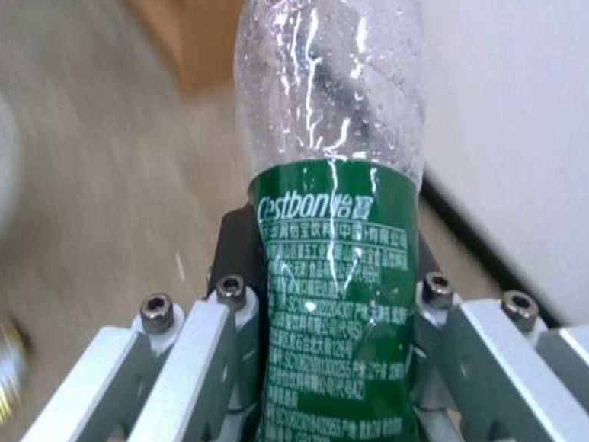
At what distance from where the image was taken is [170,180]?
62.9 cm

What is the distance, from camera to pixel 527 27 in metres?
0.569

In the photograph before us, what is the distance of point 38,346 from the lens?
45.1 centimetres

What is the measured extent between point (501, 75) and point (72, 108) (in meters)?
0.741

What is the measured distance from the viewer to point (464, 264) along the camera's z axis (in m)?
0.733

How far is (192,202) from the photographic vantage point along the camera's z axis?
622 millimetres

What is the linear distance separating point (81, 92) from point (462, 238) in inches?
29.96

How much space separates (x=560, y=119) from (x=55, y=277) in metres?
0.760

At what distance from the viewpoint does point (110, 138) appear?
2.084 ft

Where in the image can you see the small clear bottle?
[331,226]

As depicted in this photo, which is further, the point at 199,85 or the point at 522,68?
the point at 199,85

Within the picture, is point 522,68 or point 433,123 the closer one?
point 522,68

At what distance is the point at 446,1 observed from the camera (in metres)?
0.639

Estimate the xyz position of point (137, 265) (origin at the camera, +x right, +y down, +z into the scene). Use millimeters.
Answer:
(-234, 50, 540)

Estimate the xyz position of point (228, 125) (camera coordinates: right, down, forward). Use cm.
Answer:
(-13.2, -14.3, 73.2)

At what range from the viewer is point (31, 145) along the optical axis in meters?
0.583

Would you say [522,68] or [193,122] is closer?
[522,68]

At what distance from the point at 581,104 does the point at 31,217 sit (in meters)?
0.817
